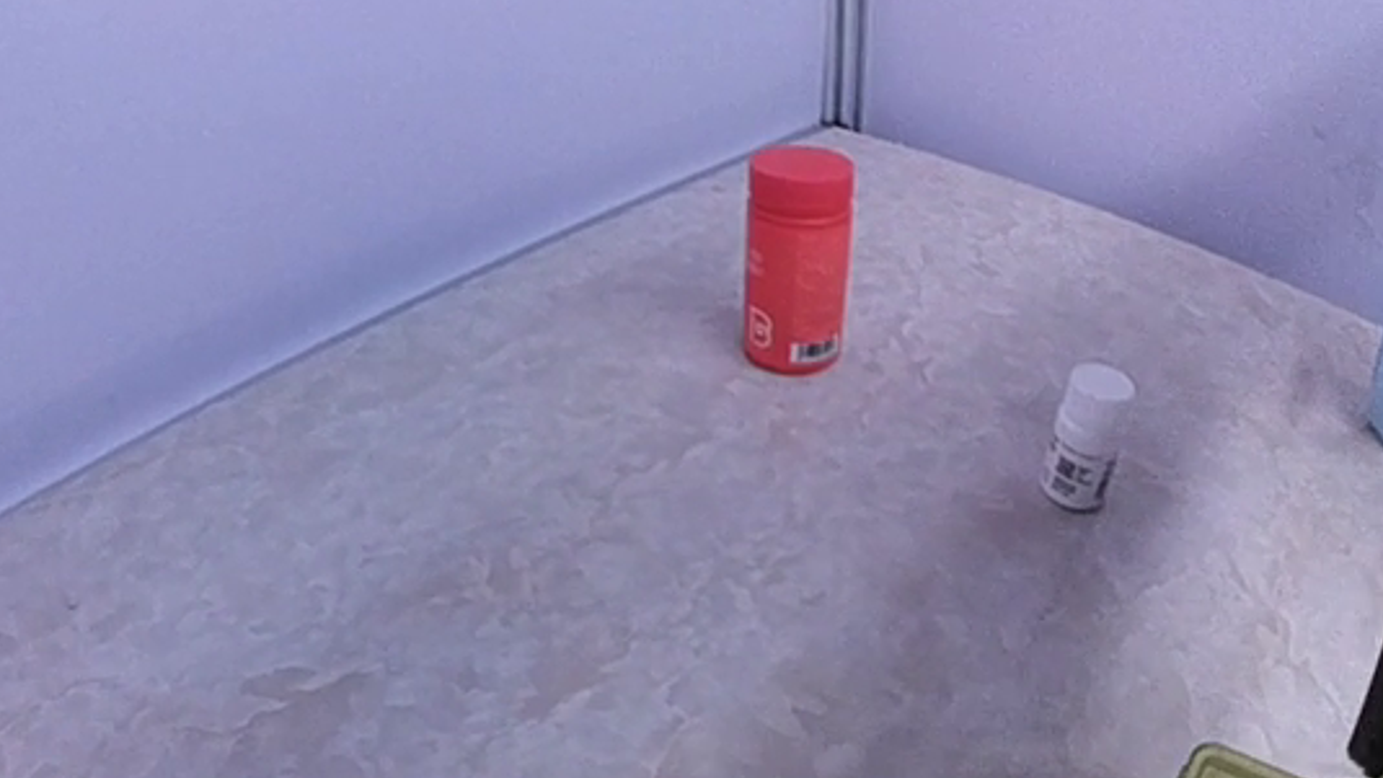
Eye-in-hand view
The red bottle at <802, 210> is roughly 48 mm across.
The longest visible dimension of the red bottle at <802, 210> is 113 mm.
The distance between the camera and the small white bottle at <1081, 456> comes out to 346 mm.
